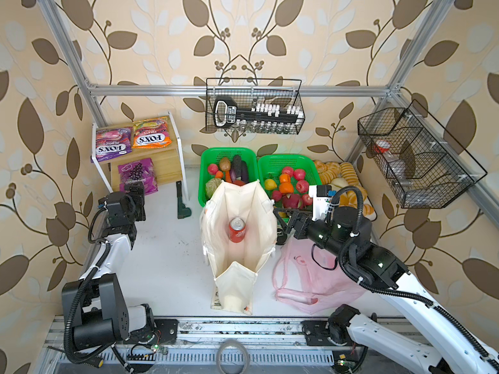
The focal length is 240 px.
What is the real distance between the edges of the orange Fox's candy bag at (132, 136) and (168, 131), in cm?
12.4
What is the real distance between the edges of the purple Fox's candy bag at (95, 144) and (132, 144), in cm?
12.5
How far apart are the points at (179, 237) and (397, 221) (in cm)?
86.6
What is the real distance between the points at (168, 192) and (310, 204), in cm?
64.3
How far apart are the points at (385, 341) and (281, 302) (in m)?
0.292
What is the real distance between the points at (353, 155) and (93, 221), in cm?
118.9
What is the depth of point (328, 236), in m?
0.553
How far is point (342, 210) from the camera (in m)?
0.501
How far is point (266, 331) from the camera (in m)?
0.762
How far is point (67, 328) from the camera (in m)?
0.374
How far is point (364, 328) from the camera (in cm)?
60.1
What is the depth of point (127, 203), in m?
0.688
